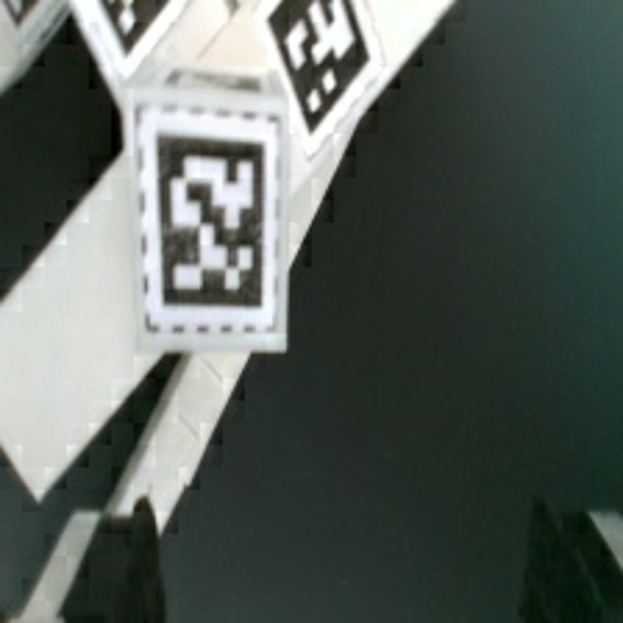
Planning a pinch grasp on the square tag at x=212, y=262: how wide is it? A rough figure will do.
Around 28mm across.
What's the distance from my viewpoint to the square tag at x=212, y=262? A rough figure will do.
It's 90mm away.
